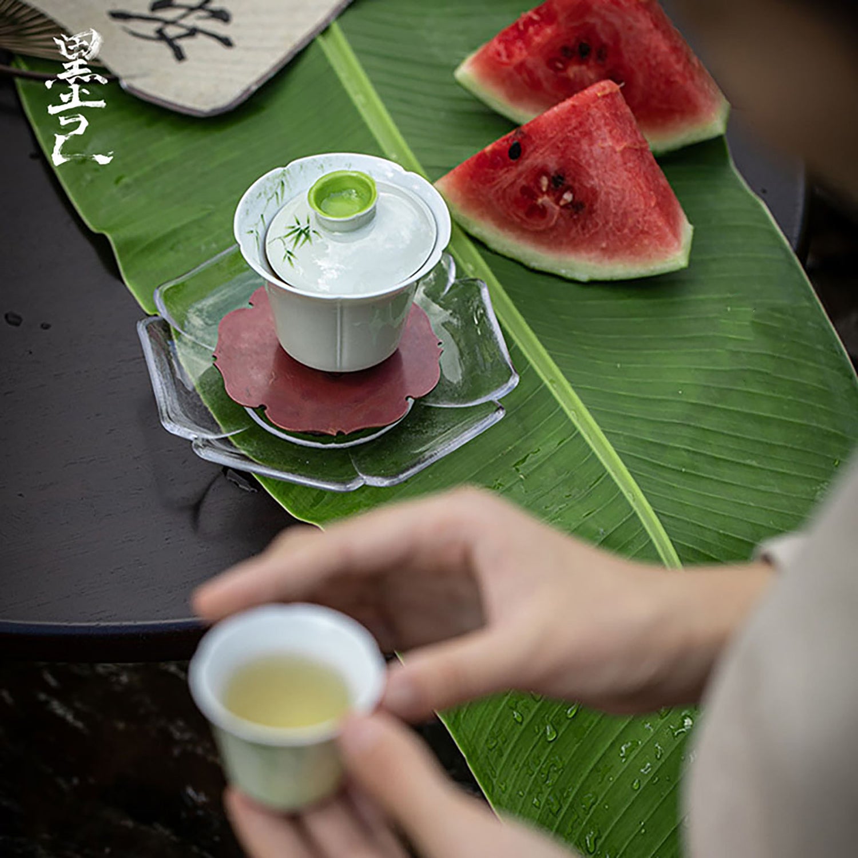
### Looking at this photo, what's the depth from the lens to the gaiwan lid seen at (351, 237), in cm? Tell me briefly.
Approximately 63.0cm.

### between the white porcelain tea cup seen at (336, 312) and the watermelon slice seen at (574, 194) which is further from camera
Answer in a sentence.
The watermelon slice is more distant.

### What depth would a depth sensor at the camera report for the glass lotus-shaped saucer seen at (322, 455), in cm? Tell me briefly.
Roughly 65.1cm from the viewpoint.

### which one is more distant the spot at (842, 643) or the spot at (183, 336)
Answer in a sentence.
The spot at (183, 336) is deeper.

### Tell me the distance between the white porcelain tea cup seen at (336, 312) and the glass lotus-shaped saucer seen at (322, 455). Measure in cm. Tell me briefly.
About 6.5cm.

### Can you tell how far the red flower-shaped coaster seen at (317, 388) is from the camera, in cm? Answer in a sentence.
The red flower-shaped coaster seen at (317, 388) sits about 66.5cm away.

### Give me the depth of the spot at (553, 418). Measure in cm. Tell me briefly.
Roughly 68.1cm.

